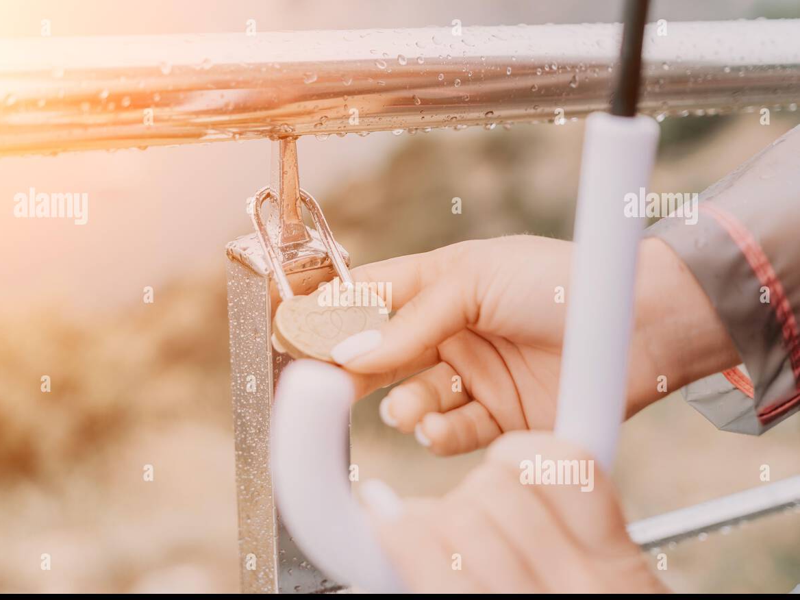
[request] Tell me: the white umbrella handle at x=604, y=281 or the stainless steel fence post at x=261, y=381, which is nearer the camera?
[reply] white umbrella handle
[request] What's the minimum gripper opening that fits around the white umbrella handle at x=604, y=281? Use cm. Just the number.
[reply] 2.0
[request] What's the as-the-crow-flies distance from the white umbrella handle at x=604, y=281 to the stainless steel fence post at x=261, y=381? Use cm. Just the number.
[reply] 20.3
